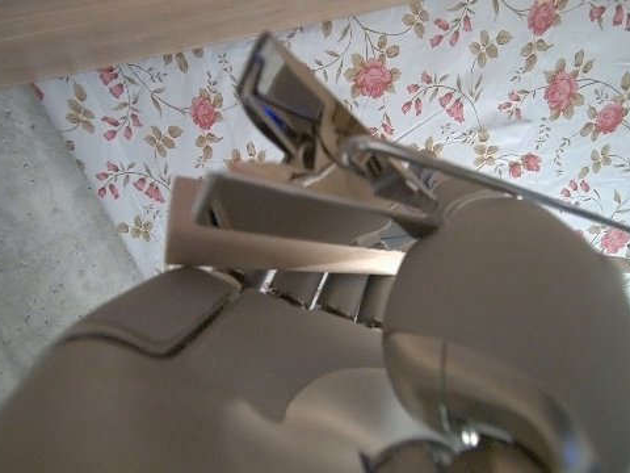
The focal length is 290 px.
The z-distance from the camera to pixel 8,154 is 22.0 in.
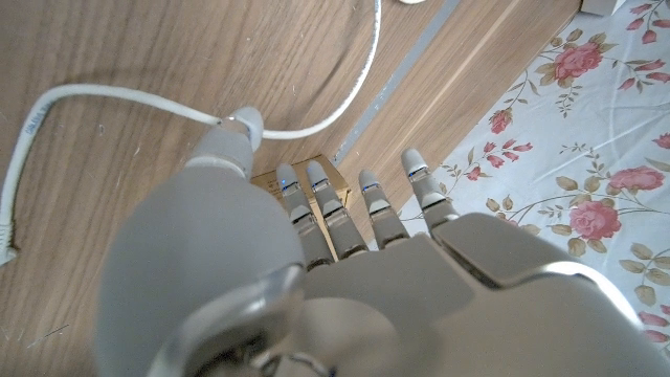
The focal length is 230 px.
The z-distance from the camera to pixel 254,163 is 9.6 in.
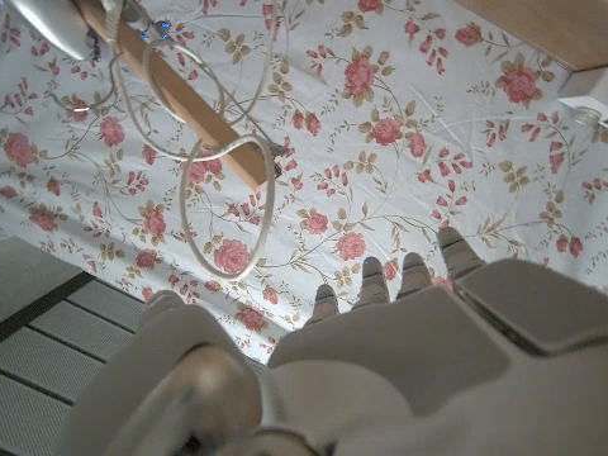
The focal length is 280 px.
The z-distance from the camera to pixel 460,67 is 20.6 in.
